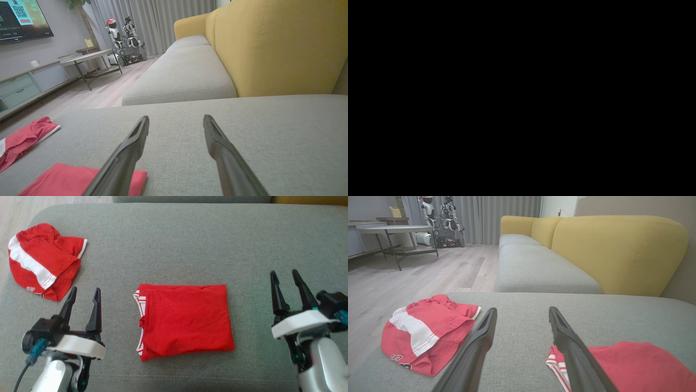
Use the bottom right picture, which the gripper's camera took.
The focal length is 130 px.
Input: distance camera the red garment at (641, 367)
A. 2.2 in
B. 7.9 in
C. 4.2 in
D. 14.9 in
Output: B. 7.9 in
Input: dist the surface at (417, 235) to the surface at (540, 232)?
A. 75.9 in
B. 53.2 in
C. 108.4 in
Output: C. 108.4 in
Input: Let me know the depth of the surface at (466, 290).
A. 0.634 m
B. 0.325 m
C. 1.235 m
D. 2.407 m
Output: C. 1.235 m
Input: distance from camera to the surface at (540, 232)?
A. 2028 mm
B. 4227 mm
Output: A. 2028 mm
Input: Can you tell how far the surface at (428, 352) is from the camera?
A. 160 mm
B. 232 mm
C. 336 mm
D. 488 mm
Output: B. 232 mm
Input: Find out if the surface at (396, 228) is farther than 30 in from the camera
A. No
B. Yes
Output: B. Yes
